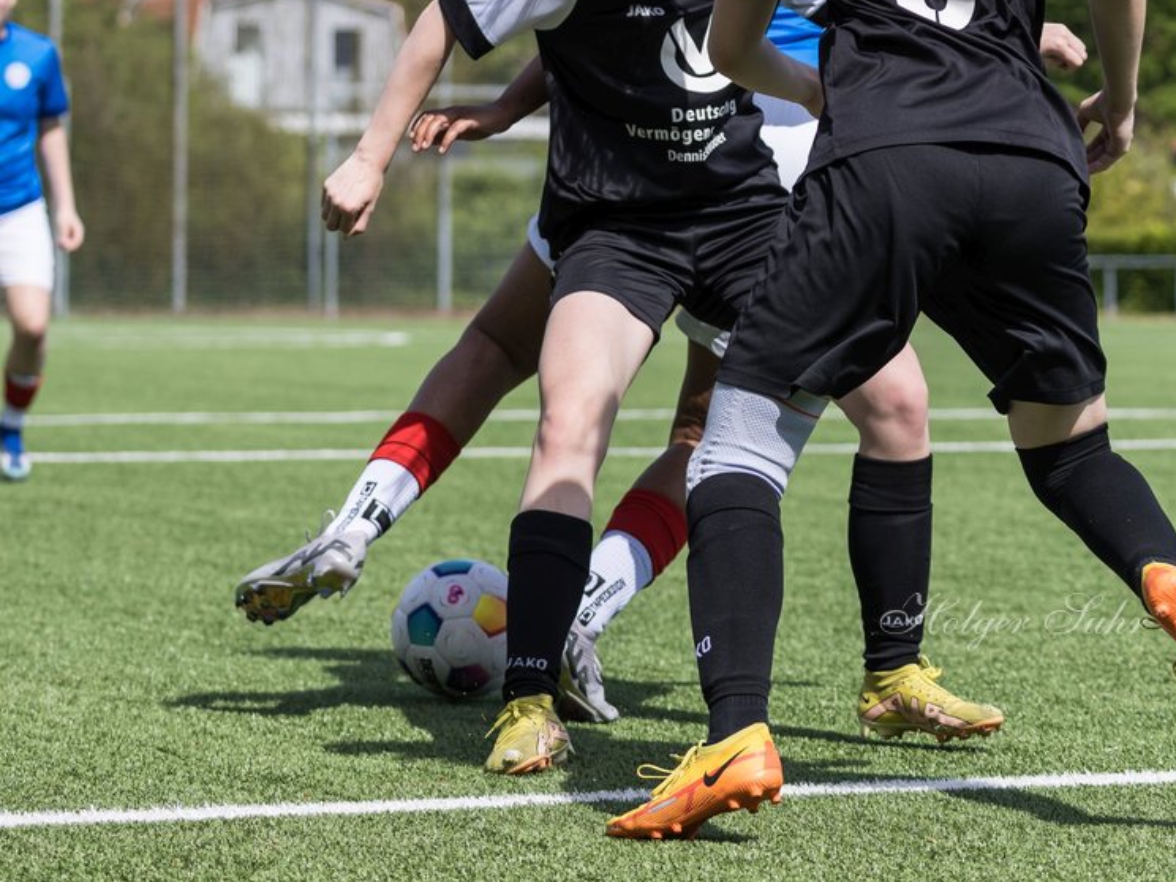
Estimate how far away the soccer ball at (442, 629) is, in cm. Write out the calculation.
Edges: (454, 558), (453, 700)
True size ≈ 30.2 cm
Size in the image = √((454 - 453)² + (700 - 558)²) = 142 px
Focal length ≈ 2310 px
Depth = focal length × true size / size in the image = 2310 × 30.2 / 142 = 491.3 cm
